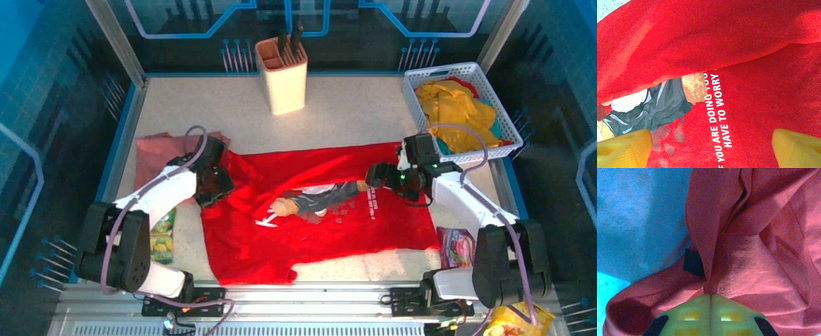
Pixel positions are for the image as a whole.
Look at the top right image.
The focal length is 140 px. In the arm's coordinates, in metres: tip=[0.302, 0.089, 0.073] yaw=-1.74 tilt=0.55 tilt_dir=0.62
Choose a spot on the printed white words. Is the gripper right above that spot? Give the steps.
Printed white words: pixel (719, 115)
Where the gripper would land: (734, 112)
Gap right in the picture ≈ -0.017 m
Gap up in the picture ≈ -0.006 m
Picture right, in the arm's axes = (cos(yaw), sin(yaw)) = (cos(-1.74), sin(-1.74)) = (-0.168, -0.986)
Picture up, in the arm's axes = (-sin(yaw), cos(yaw)) = (0.986, -0.168)
Move = gap right · picture right + gap up · picture up = -0.017 · (-0.168, -0.986) + (-0.006) · (0.986, -0.168) = (-0.003, 0.018) m
New position = tip + move = (0.302, 0.089) + (-0.003, 0.018) = (0.299, 0.107) m
Length of the move = √((-0.003)² + 0.018²) = 0.018 m
Lined up (within 0.02 m)? 0.018 < 0.02, so yes
